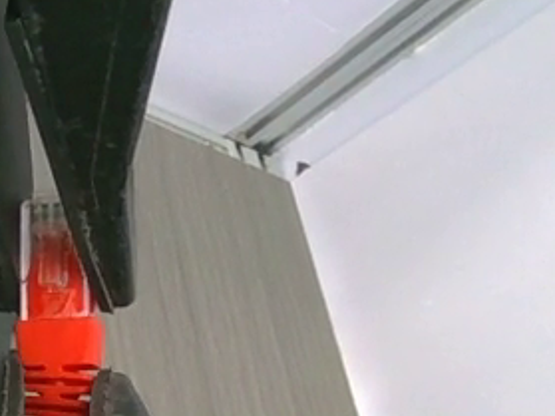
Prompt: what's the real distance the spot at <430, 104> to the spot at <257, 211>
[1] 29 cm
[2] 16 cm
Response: 2

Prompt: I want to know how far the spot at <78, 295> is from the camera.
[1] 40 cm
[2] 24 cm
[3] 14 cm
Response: 3

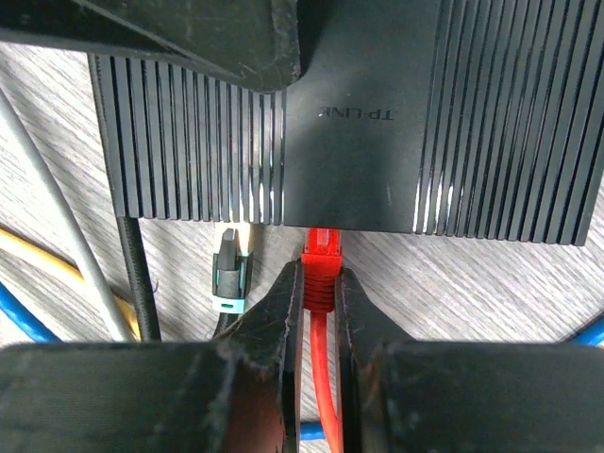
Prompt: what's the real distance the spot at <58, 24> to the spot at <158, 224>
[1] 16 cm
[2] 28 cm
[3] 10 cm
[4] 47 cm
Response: 3

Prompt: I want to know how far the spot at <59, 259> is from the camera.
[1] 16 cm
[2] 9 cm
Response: 1

